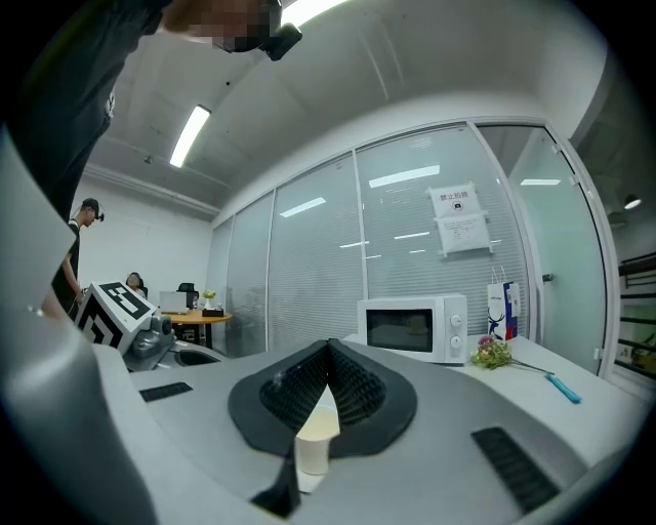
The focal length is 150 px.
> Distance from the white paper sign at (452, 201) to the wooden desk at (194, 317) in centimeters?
approximately 257.4 cm
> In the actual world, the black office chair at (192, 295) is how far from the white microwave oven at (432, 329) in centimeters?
approximately 316.3 cm
